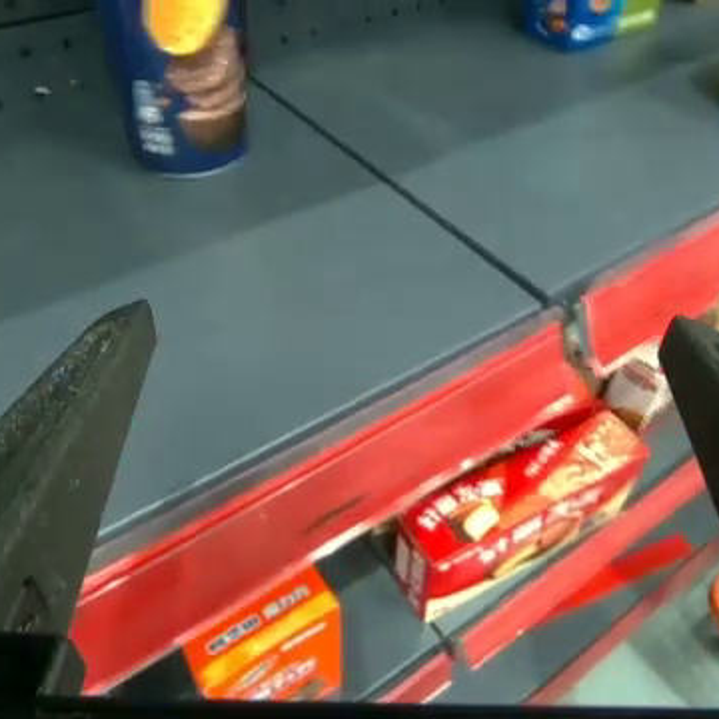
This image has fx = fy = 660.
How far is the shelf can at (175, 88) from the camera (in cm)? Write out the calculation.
Real size ≈ 5.8 cm
Edges: (120, 88), (246, 88)
Size in the image = 246 − 120 = 126 px
Depth = focal length × real size ÷ size in the image = 660 × 5.8 ÷ 126 = 30.4 cm
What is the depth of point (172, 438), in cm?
22.7
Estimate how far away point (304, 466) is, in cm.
22.8
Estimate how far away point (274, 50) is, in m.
0.401
